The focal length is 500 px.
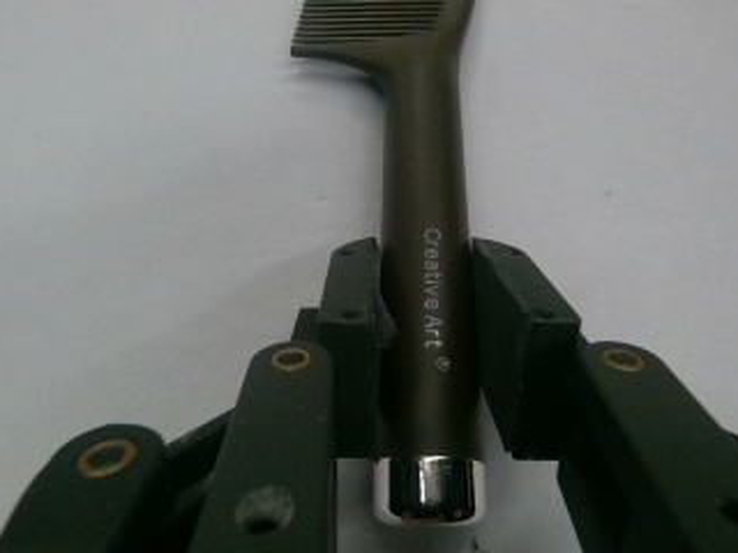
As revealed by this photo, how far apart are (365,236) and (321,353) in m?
0.054

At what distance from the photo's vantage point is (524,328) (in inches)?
2.87

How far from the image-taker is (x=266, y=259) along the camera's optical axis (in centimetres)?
11.7

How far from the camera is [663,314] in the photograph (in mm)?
116

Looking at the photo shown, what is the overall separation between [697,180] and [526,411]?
9.7 centimetres

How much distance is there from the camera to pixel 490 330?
0.086 m

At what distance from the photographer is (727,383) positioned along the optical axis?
11.0cm

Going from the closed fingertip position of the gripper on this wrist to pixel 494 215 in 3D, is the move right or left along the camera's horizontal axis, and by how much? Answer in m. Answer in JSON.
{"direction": "right", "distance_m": 0.021}

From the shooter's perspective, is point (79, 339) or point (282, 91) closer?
point (79, 339)

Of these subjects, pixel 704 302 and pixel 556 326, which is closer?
pixel 556 326

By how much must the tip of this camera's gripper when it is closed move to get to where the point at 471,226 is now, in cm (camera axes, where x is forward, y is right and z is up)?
(1.2, 1.4, 1.4)

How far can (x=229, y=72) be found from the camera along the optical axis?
0.141 m

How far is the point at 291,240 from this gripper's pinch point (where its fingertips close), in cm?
3.2

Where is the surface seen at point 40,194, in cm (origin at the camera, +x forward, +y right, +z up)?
(12.1, -8.0, 2.0)

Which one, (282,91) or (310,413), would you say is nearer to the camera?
(310,413)

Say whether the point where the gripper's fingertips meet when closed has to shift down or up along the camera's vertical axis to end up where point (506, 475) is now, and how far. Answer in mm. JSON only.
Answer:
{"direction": "down", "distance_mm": 38}

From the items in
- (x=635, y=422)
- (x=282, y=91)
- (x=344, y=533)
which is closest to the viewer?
(x=635, y=422)

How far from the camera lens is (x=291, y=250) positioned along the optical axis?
4.67 inches

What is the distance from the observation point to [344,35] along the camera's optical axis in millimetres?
133

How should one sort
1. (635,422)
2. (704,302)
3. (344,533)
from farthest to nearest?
(704,302), (344,533), (635,422)

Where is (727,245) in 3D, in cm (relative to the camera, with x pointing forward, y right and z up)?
(12.5, 9.1, 0.8)

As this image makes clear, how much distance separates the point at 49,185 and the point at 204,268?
0.150 feet

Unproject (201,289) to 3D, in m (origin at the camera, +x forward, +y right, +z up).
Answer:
(0.113, -0.038, -0.003)

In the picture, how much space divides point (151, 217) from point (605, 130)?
0.122 m

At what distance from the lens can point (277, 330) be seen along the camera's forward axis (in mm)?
110

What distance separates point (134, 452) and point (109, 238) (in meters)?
0.075

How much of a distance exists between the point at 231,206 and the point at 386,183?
0.041 meters
